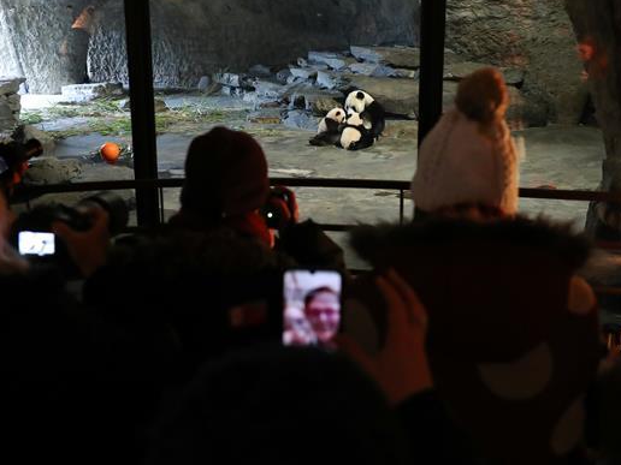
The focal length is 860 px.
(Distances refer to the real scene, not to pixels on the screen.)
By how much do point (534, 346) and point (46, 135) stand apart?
10.3 m

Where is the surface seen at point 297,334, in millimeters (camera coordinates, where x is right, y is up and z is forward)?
(-26, -204, 1737)

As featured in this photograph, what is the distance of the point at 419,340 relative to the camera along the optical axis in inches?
45.0

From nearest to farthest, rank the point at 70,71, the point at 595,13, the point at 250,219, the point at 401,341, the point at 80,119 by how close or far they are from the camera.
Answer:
the point at 401,341, the point at 250,219, the point at 595,13, the point at 80,119, the point at 70,71

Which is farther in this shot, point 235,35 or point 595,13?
point 235,35

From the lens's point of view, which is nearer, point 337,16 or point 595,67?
point 595,67

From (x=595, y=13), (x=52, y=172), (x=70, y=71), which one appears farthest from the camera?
(x=70, y=71)

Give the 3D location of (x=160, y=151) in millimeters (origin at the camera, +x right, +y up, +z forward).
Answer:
(-1499, 808, 8594)

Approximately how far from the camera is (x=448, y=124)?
2.31m

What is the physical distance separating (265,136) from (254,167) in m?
8.52

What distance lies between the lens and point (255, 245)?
1776 millimetres

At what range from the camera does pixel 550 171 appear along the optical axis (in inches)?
399

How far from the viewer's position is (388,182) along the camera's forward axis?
166 inches

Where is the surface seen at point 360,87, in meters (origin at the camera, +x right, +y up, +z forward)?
(0.66, 1.95, 11.47)

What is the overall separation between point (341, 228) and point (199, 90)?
7.91m

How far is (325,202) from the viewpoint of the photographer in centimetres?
845

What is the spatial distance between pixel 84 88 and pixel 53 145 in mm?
2809

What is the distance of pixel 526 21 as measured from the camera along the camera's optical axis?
13.2 meters

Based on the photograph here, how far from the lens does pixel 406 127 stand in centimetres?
1092

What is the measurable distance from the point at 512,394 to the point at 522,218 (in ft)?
0.96

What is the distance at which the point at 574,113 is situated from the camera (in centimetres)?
1270

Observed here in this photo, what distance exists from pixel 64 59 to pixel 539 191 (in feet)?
39.3

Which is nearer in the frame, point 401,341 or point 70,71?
point 401,341
